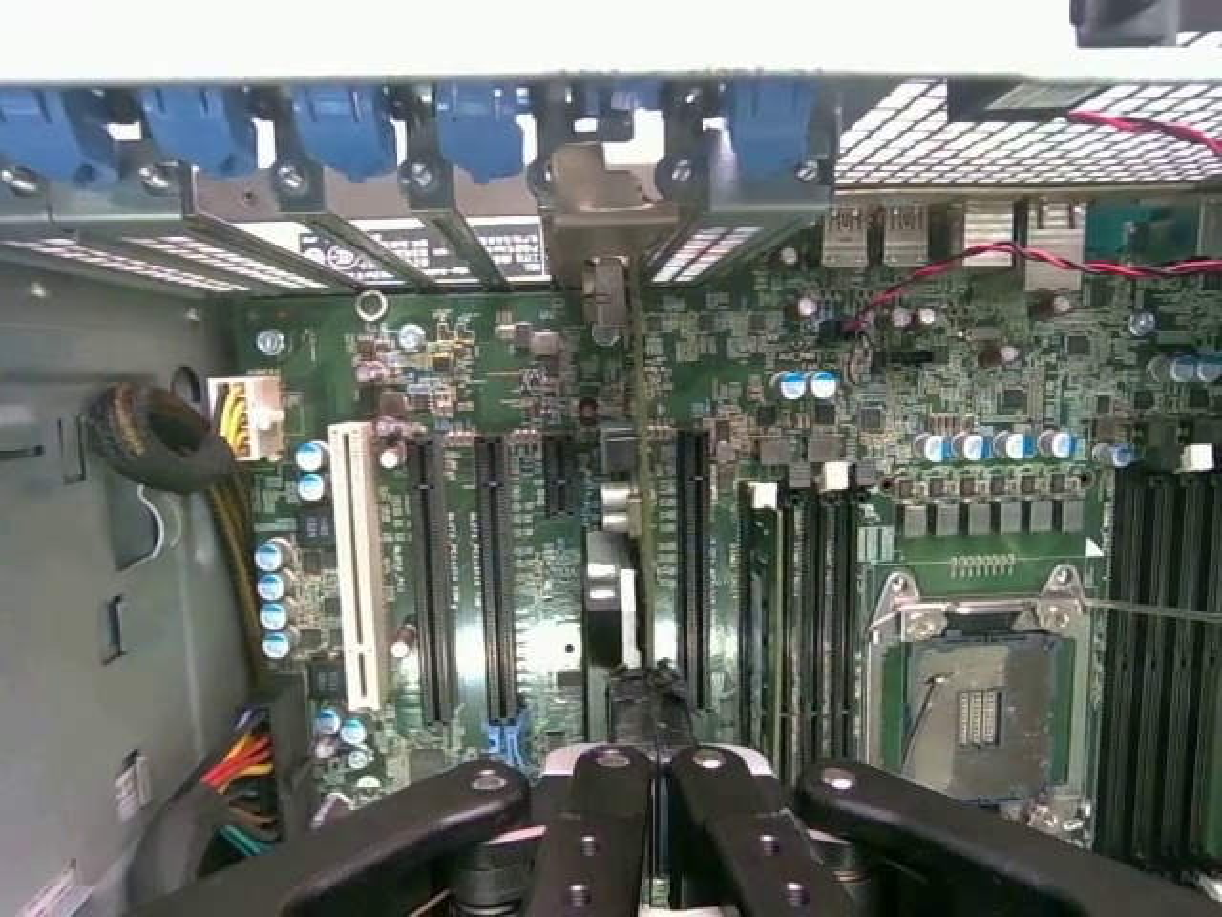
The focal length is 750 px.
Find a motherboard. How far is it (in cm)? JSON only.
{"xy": [867, 511], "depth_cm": 23.7}
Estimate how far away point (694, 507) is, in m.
0.231
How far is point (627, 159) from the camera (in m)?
0.118
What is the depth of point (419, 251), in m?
0.161
